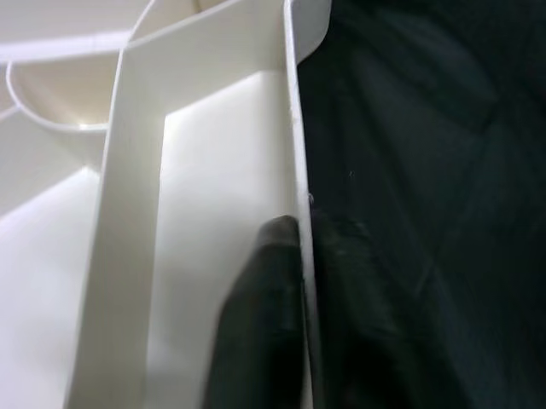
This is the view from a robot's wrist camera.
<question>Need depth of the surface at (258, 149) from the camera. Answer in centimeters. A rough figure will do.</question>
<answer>approx. 15 centimeters</answer>
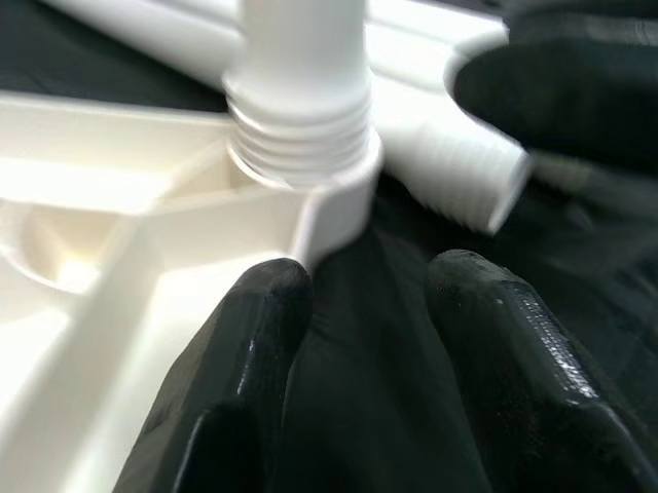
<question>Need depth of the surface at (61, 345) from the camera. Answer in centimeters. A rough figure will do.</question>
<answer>approx. 12 centimeters</answer>
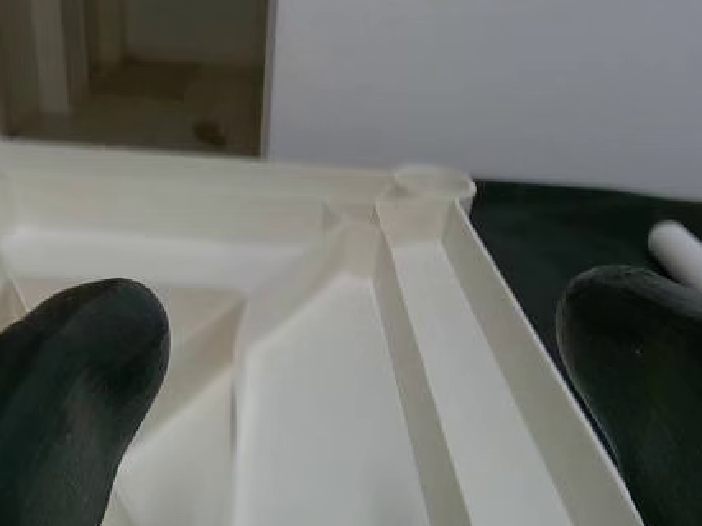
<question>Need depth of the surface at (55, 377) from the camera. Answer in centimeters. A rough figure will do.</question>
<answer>approx. 7 centimeters</answer>
